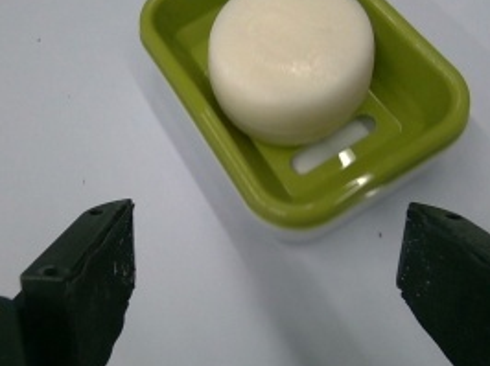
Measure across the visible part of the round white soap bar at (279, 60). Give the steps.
Real span ≈ 6.2 cm
Endpoints: (209, 60), (373, 60)
Apparent span = 373 - 209 = 164 px
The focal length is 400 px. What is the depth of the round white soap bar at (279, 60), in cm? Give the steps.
Depth = focal length * real span / apparent span = 400 * 6.2 / 164 = 15.1 cm
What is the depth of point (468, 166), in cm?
16.8
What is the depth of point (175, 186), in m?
0.187
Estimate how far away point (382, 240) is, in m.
0.164
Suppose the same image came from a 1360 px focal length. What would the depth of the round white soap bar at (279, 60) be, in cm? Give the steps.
Depth = focal length * real span / apparent span = 1360 * 6.2 / 164 = 51.4 cm
